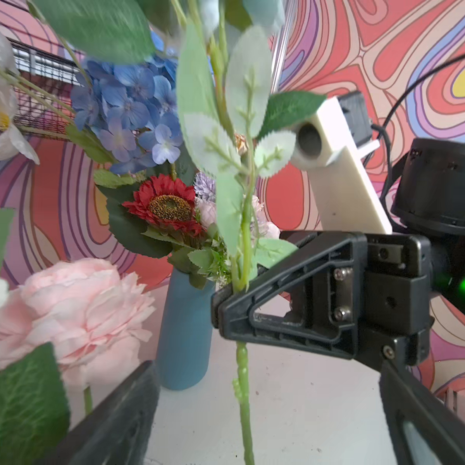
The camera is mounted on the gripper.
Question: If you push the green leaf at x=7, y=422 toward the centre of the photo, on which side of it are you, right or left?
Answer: left

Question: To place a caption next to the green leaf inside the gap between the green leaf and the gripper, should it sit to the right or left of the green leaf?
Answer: right

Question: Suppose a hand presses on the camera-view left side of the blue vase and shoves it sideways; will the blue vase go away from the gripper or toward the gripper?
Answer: toward the gripper

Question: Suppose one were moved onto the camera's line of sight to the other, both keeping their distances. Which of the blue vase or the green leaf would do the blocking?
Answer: the green leaf

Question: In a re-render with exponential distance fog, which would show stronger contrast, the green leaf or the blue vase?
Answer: the green leaf

